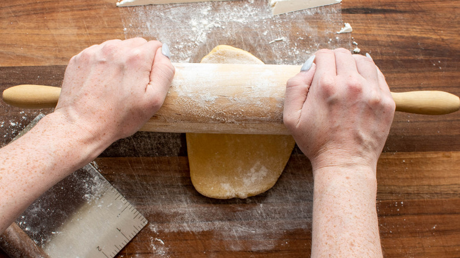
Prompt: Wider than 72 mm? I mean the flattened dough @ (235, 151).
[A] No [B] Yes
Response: B

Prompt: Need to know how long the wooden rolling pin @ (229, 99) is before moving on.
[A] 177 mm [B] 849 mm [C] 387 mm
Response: C

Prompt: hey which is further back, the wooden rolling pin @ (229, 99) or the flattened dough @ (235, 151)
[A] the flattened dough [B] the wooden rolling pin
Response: A

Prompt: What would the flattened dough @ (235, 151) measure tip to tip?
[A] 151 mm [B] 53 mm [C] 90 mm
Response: A

